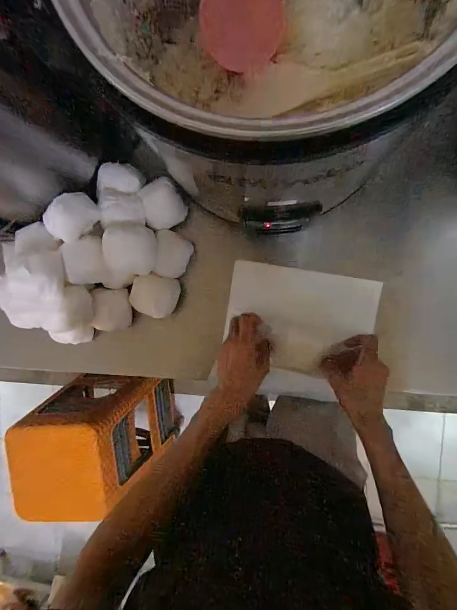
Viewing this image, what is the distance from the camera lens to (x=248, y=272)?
568 mm

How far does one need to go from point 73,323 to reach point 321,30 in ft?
1.77

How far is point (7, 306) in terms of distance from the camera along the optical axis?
0.49 meters

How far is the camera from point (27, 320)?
19.77 inches

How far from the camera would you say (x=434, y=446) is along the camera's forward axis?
132.6 centimetres

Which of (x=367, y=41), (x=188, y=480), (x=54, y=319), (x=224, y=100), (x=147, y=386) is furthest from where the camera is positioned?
(x=147, y=386)

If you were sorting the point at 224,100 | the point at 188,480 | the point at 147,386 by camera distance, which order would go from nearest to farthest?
the point at 224,100, the point at 188,480, the point at 147,386

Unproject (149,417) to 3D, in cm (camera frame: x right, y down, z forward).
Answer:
(-28.3, 40.4, 111.4)

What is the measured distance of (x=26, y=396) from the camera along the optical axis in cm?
183.2

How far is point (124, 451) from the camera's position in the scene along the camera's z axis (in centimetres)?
94.6

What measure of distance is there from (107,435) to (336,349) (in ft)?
2.32

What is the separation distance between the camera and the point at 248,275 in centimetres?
57.0

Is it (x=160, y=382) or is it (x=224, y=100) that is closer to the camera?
(x=224, y=100)

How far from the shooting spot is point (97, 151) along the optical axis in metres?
0.51

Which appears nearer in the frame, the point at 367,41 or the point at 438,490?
the point at 367,41

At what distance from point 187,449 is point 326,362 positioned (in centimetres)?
25.6

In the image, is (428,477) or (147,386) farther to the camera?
(428,477)

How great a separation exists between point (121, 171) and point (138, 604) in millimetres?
622

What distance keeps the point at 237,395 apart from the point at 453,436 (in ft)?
4.25

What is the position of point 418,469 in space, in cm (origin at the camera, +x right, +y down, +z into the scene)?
(82.2, 71.1, 133.6)

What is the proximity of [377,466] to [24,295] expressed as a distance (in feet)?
1.85

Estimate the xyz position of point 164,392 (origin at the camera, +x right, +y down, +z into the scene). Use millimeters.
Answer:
(-256, 348, 1238)

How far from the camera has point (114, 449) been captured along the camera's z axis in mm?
901
